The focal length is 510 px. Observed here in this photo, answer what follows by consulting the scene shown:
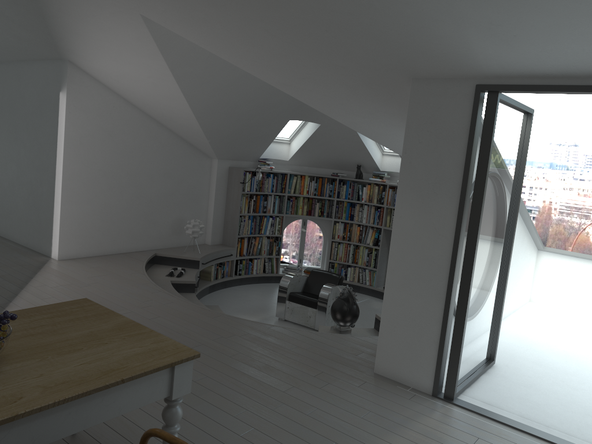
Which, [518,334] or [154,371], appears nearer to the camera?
[154,371]

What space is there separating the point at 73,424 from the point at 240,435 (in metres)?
1.43

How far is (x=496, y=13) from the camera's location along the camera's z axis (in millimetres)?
3048

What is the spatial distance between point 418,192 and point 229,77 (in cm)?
319

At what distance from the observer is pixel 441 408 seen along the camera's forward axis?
3827mm

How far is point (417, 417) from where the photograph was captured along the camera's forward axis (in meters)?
3.66

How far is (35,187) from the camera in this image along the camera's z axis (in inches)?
281

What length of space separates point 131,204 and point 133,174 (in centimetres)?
45

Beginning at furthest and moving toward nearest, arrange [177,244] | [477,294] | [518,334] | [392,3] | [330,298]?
[477,294] > [177,244] > [330,298] > [518,334] > [392,3]

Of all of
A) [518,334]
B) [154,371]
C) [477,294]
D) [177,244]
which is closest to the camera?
[154,371]

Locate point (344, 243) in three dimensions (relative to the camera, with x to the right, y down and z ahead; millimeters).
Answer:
(893, 675, 9481)

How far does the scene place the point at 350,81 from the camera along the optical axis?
176 inches

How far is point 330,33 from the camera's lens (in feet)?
12.7

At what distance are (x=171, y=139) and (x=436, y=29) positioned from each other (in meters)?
5.41

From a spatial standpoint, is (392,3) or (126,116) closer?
(392,3)

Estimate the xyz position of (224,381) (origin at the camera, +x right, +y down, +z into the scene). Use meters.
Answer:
(-0.55, 1.33, 3.90)

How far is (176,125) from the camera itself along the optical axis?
24.8ft

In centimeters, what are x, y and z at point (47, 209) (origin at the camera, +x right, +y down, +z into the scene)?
(-336, 4, 694)

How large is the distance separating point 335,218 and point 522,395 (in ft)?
18.2

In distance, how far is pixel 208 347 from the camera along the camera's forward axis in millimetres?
4490

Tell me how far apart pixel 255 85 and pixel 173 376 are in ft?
16.1

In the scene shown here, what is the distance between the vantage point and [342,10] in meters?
3.55

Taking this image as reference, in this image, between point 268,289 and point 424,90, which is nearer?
point 424,90
